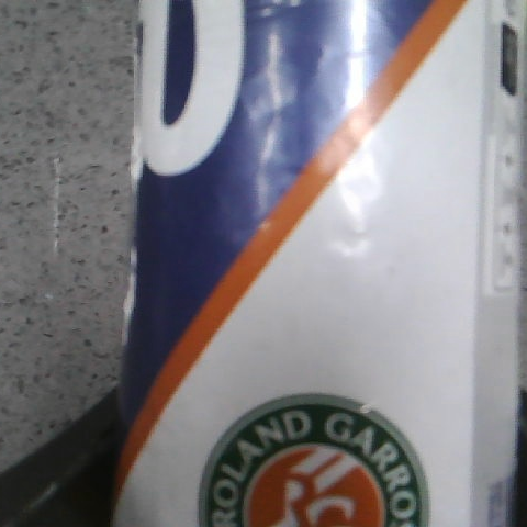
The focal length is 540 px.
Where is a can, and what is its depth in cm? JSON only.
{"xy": [321, 359], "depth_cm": 6.2}
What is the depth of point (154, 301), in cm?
6.7
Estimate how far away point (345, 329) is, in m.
0.06
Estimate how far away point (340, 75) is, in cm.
6.2
